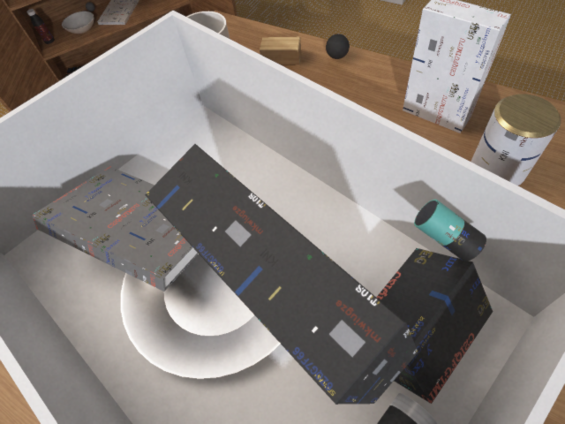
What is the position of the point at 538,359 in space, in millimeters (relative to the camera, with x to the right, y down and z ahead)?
(210, 121, 332)

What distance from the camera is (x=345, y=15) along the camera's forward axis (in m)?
2.21

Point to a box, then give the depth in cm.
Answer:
(452, 61), 54.4 cm

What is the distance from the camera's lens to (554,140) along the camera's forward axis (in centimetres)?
59.8

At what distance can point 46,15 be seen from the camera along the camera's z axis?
196.3cm

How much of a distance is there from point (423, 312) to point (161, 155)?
1.527 ft

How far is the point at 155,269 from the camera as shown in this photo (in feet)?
1.49

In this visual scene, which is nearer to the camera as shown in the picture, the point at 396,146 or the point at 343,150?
the point at 396,146

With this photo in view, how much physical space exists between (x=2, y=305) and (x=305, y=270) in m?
0.33

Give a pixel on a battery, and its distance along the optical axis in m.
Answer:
(450, 230), 0.382 m

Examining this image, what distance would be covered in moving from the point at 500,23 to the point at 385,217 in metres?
0.27

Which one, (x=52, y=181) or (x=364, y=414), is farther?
(x=52, y=181)

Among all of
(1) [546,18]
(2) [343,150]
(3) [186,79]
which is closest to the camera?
(2) [343,150]

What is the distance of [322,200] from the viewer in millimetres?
576

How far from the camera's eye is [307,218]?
563 mm

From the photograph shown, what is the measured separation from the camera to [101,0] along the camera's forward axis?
2.04m

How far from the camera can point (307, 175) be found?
60.4 centimetres

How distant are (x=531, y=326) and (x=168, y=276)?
406 millimetres

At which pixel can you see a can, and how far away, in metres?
(516, 136), 0.478 metres

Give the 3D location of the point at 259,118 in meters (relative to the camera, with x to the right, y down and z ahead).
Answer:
(-0.035, -0.138, 0.600)

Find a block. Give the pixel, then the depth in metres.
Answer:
(282, 49), 0.726 metres
